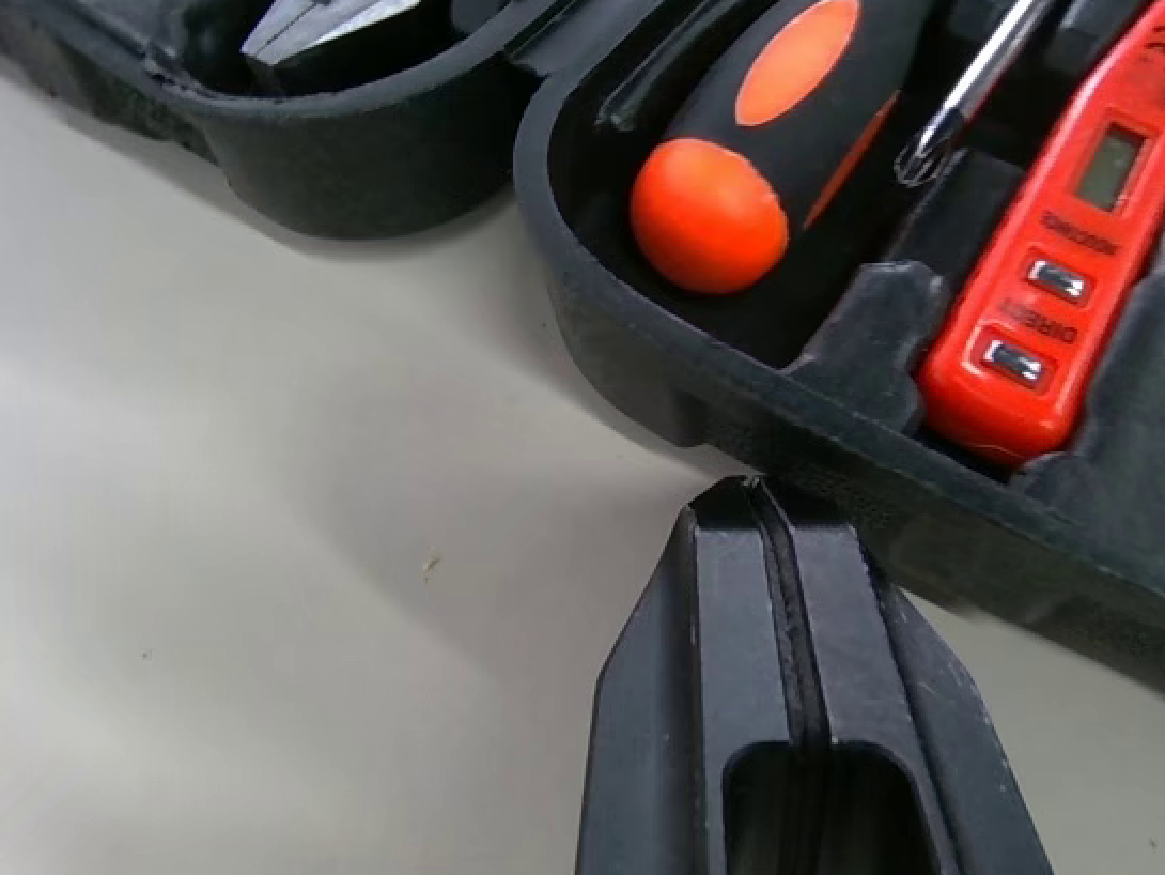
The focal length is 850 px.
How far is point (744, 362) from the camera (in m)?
0.08
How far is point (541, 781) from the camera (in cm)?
9.1
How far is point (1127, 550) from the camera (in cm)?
7.8
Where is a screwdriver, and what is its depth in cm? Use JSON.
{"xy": [772, 133], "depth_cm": 10.3}
